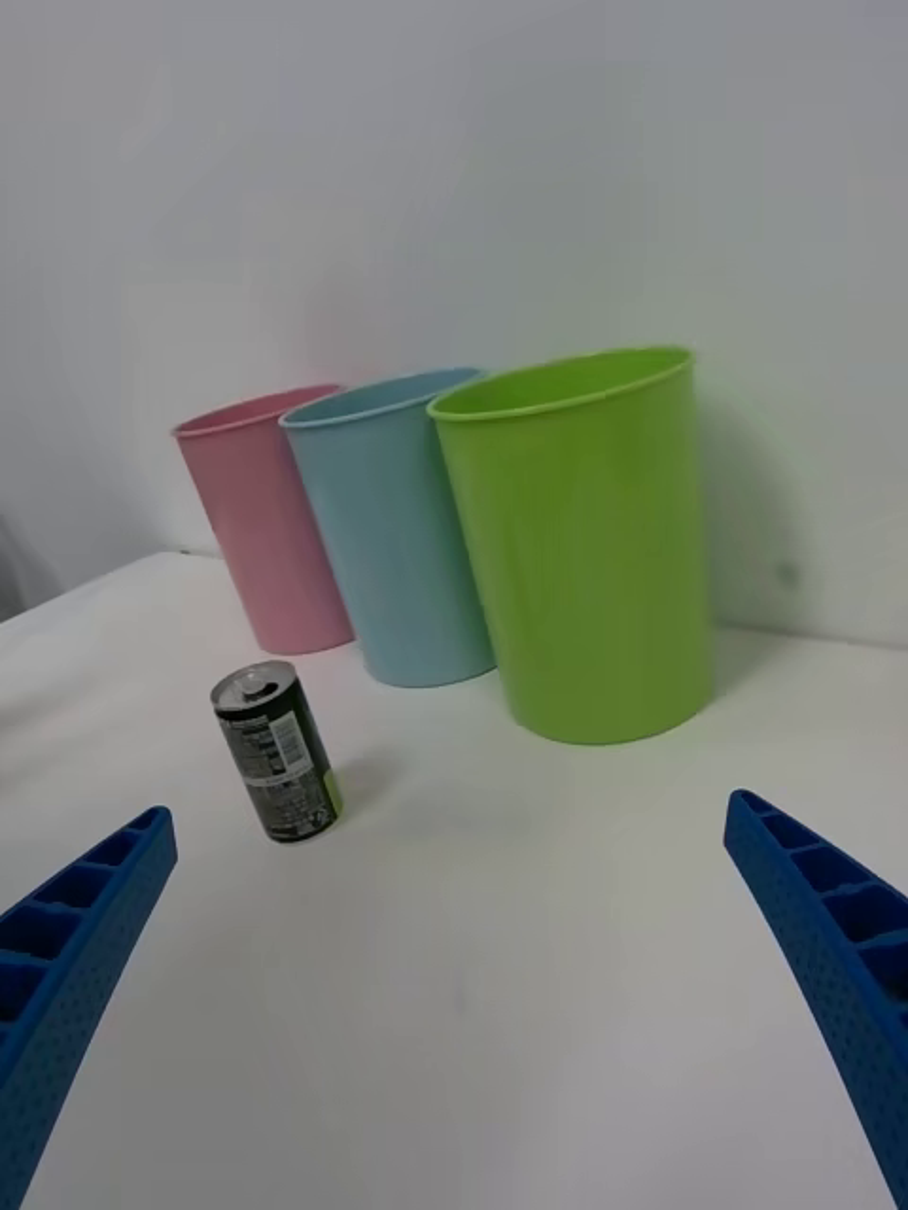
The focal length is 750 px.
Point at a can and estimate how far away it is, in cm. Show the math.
Position in the image: (279, 751)
Opposite edges: (245, 668), (313, 837)
Size in the image = √((313 − 245)² + (837 − 668)²) = 182 px
Physical size ≈ 11.2 cm
Distance = focal length × physical size ÷ size in the image = 750 × 11.2 ÷ 182 = 46.2 cm
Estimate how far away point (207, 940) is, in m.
0.404
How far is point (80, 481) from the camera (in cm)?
124.1
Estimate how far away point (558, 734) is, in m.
0.492
